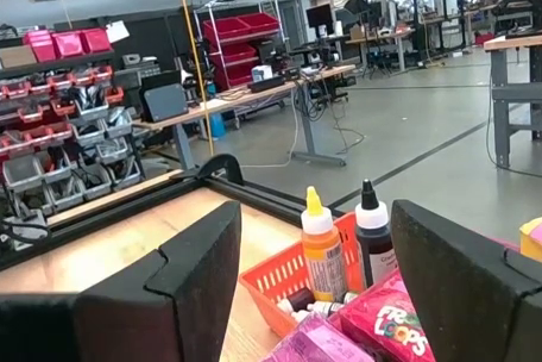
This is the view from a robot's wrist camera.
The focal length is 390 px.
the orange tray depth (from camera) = 14.3 inches
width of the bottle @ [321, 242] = 1.3 inches
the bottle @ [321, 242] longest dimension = 4.2 inches
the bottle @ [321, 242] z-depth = 13.3 inches
